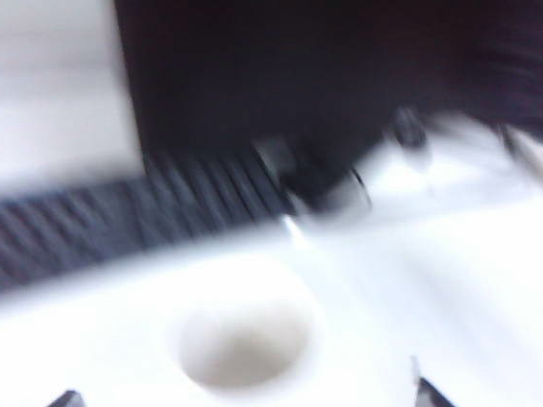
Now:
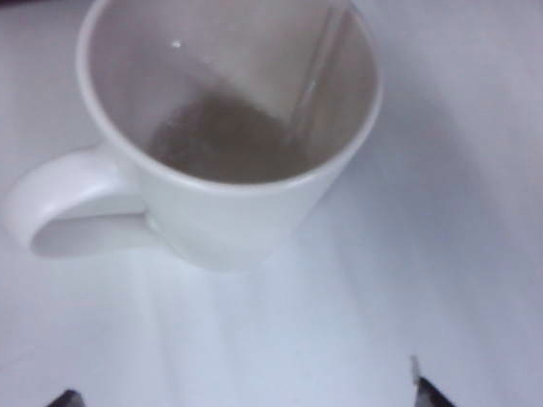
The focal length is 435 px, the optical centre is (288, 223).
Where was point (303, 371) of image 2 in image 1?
out of view
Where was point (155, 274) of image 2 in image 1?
out of view
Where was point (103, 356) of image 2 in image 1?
out of view
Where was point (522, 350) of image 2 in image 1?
out of view
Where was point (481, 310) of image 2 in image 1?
out of view
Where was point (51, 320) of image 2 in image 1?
out of view
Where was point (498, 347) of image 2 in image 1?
out of view
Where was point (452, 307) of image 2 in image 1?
out of view
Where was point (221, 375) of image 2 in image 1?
out of view
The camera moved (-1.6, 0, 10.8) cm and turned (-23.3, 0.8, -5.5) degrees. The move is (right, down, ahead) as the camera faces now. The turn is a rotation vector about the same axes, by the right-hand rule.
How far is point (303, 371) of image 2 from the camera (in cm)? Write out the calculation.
Same point in image 1: out of view, so can't triangulate
Depth ≈ 21.7 cm
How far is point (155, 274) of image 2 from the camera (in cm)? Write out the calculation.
Same point in image 1: out of view, so can't triangulate
Depth ≈ 22.0 cm
